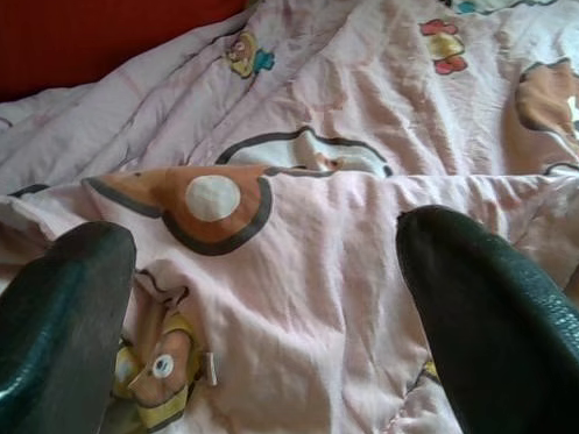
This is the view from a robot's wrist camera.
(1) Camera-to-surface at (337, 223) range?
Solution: ~35.6 centimeters
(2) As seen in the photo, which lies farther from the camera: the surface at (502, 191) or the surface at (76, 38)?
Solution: the surface at (76, 38)
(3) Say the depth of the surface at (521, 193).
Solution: ~38.3 centimeters
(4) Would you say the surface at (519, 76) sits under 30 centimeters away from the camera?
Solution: no
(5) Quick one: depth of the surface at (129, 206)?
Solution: ~35.6 centimeters
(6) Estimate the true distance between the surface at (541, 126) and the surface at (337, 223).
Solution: ~29.3 centimeters
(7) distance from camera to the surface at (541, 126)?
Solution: ~50.7 centimeters
